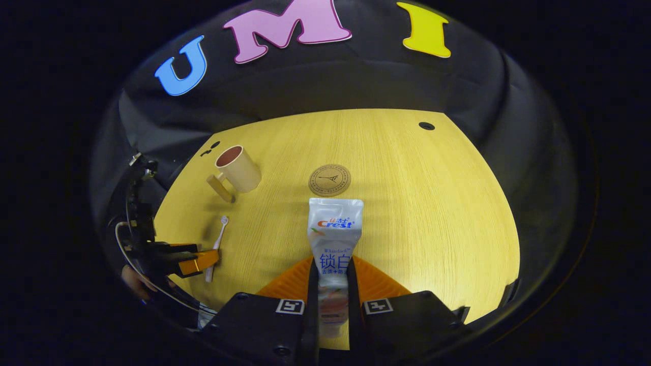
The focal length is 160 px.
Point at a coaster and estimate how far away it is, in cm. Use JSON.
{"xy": [329, 180], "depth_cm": 36.1}
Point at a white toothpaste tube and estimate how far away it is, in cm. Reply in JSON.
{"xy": [334, 229], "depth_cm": 10.0}
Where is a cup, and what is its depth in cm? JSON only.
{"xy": [238, 169], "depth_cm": 32.1}
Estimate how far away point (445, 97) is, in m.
0.397
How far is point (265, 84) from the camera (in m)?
0.437
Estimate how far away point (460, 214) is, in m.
0.237
